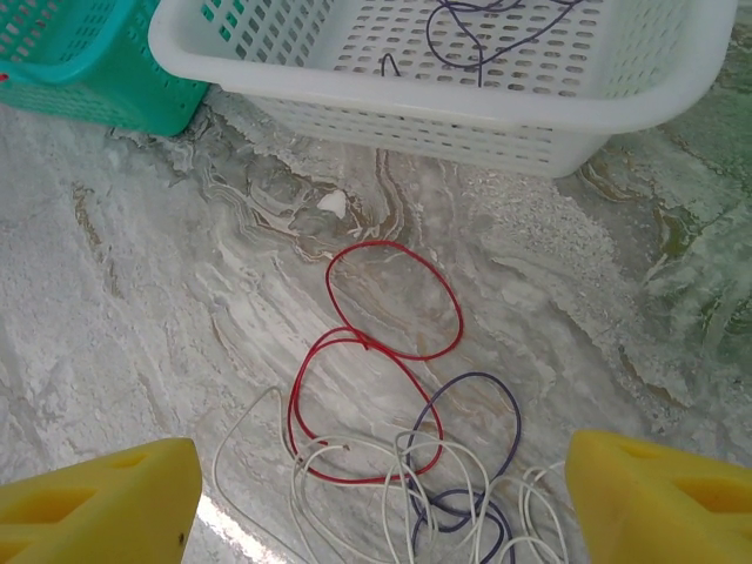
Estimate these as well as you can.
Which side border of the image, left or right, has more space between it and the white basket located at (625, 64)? left
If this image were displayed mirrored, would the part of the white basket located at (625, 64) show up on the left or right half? left
